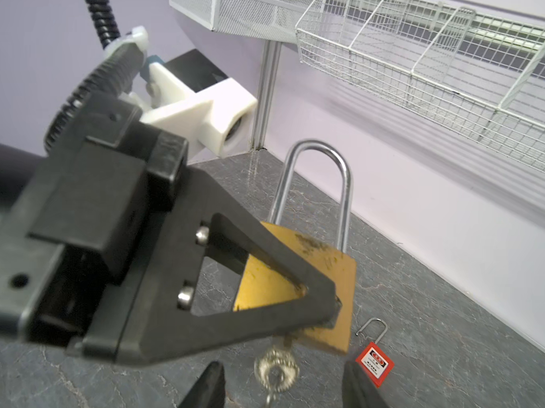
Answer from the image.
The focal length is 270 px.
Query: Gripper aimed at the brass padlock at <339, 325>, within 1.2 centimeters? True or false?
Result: false
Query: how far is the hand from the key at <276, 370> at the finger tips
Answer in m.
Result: 0.020
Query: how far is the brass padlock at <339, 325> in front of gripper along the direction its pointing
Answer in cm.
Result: 2.9
